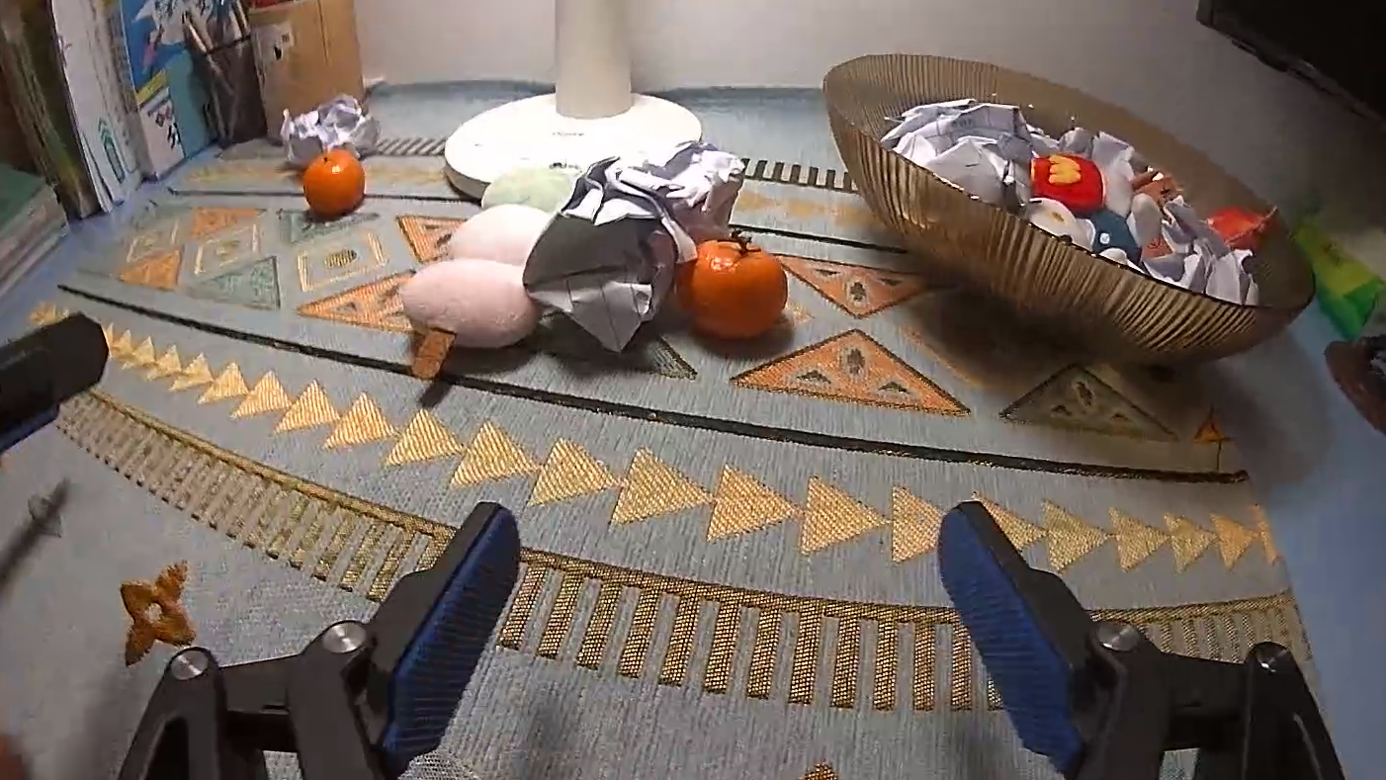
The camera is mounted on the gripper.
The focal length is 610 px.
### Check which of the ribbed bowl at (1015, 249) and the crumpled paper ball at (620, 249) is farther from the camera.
The crumpled paper ball.

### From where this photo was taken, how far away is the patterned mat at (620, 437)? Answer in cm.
19.0 cm.

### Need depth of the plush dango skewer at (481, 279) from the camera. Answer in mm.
206 mm.

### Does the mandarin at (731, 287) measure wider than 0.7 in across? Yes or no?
Yes.

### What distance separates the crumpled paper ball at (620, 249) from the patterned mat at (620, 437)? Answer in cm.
6.5 cm.

